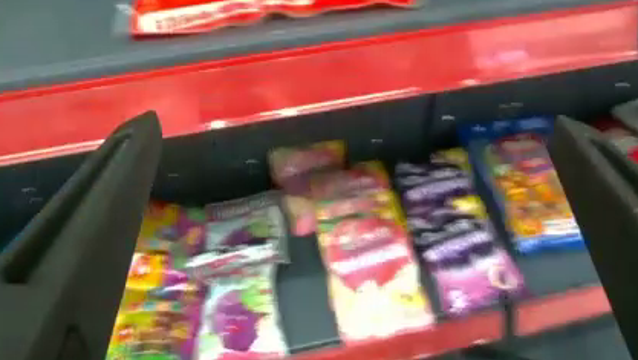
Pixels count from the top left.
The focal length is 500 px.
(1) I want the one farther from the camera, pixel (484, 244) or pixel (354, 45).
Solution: pixel (484, 244)
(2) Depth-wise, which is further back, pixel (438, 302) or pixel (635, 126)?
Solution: pixel (635, 126)
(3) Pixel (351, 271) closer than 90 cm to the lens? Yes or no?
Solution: Yes.
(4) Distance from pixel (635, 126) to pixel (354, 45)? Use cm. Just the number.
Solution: 70.0
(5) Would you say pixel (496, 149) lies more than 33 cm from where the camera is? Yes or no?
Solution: Yes.
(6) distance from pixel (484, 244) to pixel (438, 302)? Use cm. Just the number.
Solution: 10.5
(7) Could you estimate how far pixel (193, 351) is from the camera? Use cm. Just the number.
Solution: 58.4
